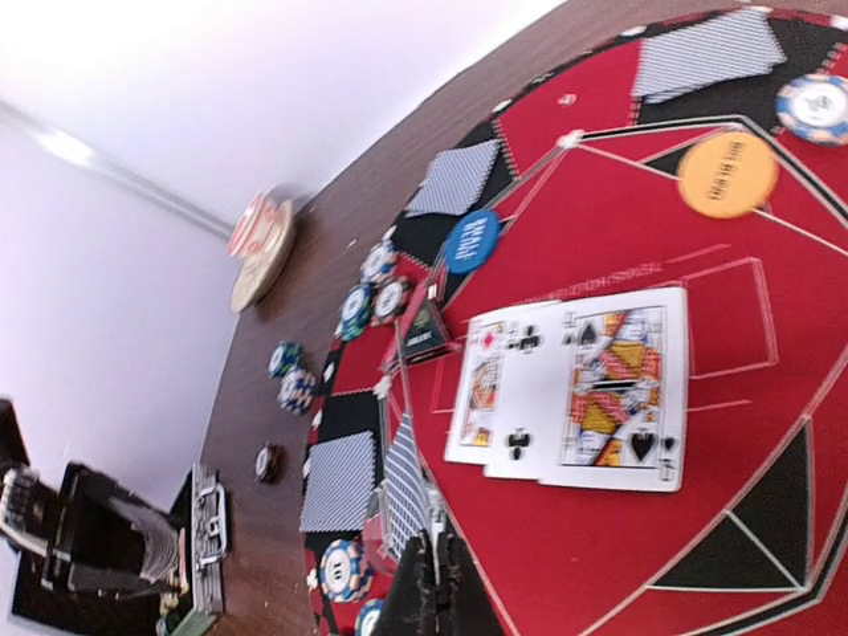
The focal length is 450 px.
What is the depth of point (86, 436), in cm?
53.9
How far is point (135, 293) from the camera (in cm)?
65.1
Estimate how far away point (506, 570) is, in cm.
17.7
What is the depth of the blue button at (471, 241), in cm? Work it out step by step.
True size ≈ 4.9 cm
Edge pixels: (450, 272), (493, 211)
Apparent size = √((493 - 450)² + (272 - 211)²) = 75 px
Depth = focal length · true size / apparent size = 450 · 4.9 / 75 = 29.4 cm
